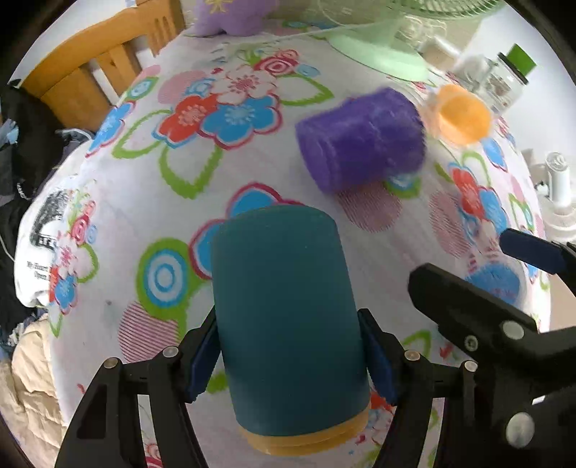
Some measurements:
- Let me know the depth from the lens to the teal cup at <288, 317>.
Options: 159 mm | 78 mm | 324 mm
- 78 mm
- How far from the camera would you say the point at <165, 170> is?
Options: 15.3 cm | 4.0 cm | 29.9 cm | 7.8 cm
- 15.3 cm
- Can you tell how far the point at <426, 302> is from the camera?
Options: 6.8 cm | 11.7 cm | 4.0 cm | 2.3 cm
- 6.8 cm
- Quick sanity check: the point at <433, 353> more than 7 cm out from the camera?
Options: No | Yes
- Yes
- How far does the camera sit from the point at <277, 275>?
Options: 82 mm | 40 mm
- 82 mm
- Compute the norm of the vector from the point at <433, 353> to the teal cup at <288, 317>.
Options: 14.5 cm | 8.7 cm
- 14.5 cm
